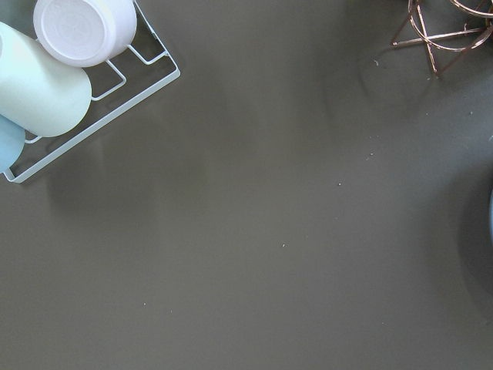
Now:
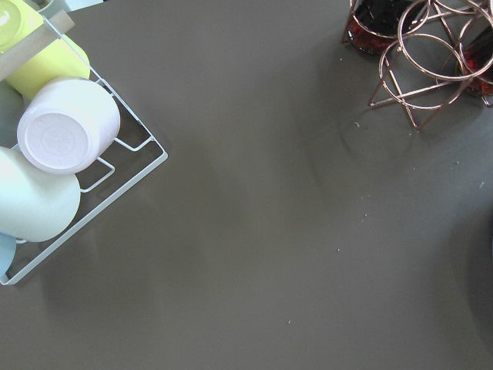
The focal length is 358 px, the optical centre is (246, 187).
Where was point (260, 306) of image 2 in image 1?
[257, 229]
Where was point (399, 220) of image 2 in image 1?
[403, 162]
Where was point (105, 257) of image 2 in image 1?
[110, 166]
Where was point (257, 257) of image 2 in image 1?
[259, 183]
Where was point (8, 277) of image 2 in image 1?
[13, 175]
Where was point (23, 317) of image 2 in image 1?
[27, 215]
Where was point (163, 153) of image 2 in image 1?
[176, 69]
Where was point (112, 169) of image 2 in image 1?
[123, 80]
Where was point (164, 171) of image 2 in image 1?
[175, 89]
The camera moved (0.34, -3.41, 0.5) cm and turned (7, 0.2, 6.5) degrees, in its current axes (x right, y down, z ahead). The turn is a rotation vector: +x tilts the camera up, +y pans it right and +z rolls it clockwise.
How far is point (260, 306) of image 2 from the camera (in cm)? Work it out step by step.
Same point in image 1: (257, 229)
Lens distortion: small
Corrected for the turn = (257, 229) rotated by (-7, -0.2, -6.5) degrees = (263, 273)
Disparity in y = 273 - 306 = -33 px
Pixels from centre = 273 - 187 = 86 px
Depth = (focal length * move down - pixels from centre * move ahead) / disparity = (358 * (-3.41) - 86 * 0.5) / (-33) = (-1220.78 - 43) / (-33) = -1263.78 / (-33) = 38.3 cm
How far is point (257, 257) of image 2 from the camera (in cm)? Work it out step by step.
Same point in image 1: (259, 183)
Lens distortion: small
Corrected for the turn = (259, 183) rotated by (-7, -0.2, -6.5) degrees = (260, 225)
Disparity in y = 225 - 257 = -32 px
Pixels from centre = 225 - 187 = 38 px
Depth = (focal length * move down - pixels from centre * move ahead) / disparity = (358 * (-3.41) - 38 * 0.5) / (-32) = (-1220.78 - 19) / (-32) = -1239.78 / (-32) = 38.7 cm
